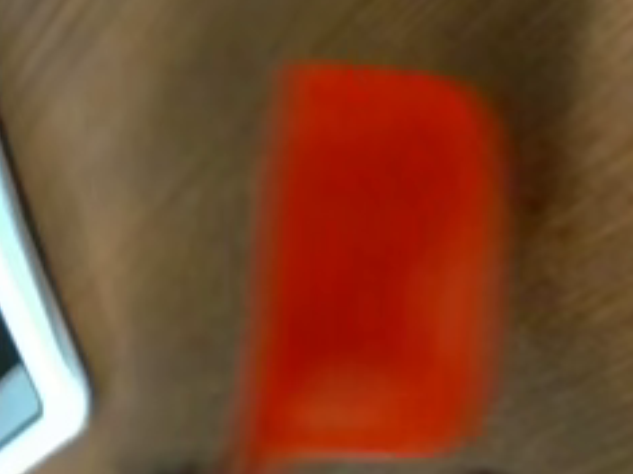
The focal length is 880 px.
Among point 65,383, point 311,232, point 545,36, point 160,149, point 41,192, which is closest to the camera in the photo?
point 311,232

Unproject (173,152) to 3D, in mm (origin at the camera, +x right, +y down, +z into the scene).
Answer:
(-37, -23, 230)

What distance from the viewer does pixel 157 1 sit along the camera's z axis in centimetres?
22.9

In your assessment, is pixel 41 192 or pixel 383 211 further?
pixel 41 192

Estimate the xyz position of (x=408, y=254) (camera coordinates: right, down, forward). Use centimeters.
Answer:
(1.2, 0.2, 11.7)

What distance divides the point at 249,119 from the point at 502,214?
0.07m

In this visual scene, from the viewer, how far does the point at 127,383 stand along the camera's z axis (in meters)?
0.25

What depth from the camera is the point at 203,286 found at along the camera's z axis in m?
0.23

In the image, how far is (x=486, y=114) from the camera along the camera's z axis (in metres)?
0.16

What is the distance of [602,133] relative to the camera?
0.482ft

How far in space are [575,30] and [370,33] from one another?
0.153 feet

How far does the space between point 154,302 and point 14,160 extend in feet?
0.28

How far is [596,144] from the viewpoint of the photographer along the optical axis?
14.8 centimetres

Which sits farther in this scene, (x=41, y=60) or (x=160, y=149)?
(x=41, y=60)

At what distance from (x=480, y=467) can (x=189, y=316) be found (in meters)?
0.09

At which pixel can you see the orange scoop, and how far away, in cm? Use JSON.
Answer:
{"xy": [375, 254], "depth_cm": 11.6}

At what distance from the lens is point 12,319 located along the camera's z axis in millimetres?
260

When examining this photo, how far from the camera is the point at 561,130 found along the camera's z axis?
15.2 cm
